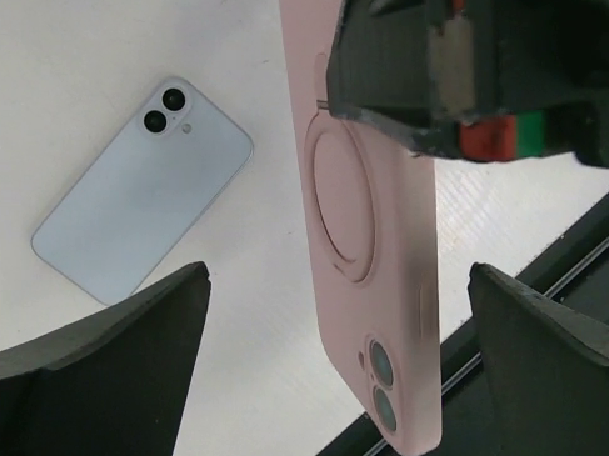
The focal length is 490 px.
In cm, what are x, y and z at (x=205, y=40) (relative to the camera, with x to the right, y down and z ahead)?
(-6.0, -11.5, 30.3)

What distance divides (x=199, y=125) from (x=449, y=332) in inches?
8.81

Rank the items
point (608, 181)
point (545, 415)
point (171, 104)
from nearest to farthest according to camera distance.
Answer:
point (545, 415)
point (171, 104)
point (608, 181)

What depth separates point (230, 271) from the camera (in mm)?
334

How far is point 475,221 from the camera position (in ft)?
1.091

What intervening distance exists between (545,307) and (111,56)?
289 mm

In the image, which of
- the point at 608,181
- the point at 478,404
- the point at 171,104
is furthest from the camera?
the point at 478,404

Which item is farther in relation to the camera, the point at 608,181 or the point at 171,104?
the point at 608,181

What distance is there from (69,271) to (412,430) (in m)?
0.259

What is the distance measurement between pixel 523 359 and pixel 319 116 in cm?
9.6

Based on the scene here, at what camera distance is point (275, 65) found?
1.008ft

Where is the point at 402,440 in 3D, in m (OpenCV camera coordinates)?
(0.030, 0.065, 0.149)

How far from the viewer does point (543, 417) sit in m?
0.094

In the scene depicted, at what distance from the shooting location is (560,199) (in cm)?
33.1

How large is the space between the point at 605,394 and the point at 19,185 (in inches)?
13.25

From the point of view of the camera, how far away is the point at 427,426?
0.479 ft

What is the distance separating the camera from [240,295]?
13.30 inches

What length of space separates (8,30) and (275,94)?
0.525 ft

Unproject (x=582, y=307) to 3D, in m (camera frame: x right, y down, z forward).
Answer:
(0.205, 0.059, 0.347)

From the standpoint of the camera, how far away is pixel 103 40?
0.301m

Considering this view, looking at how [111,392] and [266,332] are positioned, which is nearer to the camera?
[111,392]

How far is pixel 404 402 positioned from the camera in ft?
0.470

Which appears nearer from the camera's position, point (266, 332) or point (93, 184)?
point (93, 184)
